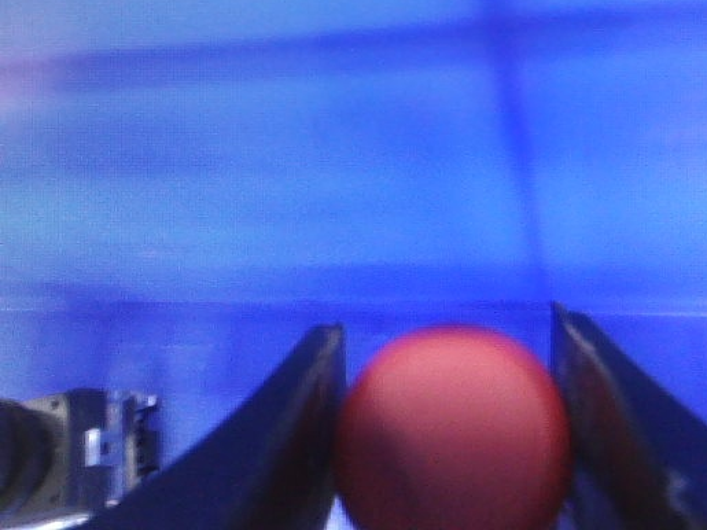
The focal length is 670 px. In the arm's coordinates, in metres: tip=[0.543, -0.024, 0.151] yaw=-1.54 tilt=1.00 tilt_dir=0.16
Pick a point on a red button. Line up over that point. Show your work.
Red button: pixel (455, 427)
Going straight down, the gripper lands at: (448, 369)
Gap right in the image ≈ 0.004 m
Gap up in the image ≈ -0.015 m
Image right, in the arm's axes = (cos(yaw), sin(yaw)) = (cos(-1.54), sin(-1.54)) = (0.031, -1.000)
Image up, in the arm's axes = (-sin(yaw), cos(yaw)) = (1.000, 0.031)
Move = gap right × image right + gap up × image up = 0.004 × (0.031, -1.000) + (-0.015) × (1.000, 0.031) = (-0.015, -0.004) m
Goal = tip + move = (0.543, -0.024) + (-0.015, -0.004) = (0.528, -0.028) m
Distance to move = √((-0.015)² + (-0.004)²) = 0.016 m
Lined up already (within 0.02 m)? 0.016 < 0.02, so yes
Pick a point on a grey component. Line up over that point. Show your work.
Grey component: pixel (67, 446)
Going straight down, the gripper lands at: (448, 369)
Gap right in the image ≈ -0.089 m
Gap up in the image ≈ 0.000 m
Image right, in the arm's axes = (cos(yaw), sin(yaw)) = (cos(-1.54), sin(-1.54)) = (0.031, -1.000)
Image up, in the arm's axes = (-sin(yaw), cos(yaw)) = (1.000, 0.031)
Move = gap right × image right + gap up × image up = -0.089 × (0.031, -1.000) + 0.000 × (1.000, 0.031) = (-0.003, 0.089) m
Goal = tip + move = (0.543, -0.024) + (-0.003, 0.089) = (0.540, 0.065) m
Distance to move = √((-0.003)² + 0.089²) = 0.089 m
Lined up already (within 0.02 m)? 0.089 ≥ 0.02, so no
